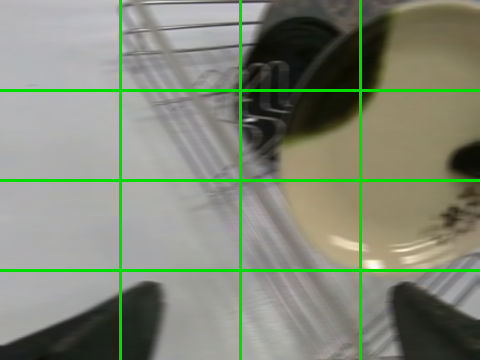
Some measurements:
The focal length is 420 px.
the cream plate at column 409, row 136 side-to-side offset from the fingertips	3 inches right
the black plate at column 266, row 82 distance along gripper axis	13 inches
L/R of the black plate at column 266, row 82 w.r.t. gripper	left
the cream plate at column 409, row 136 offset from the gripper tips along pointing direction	5 inches
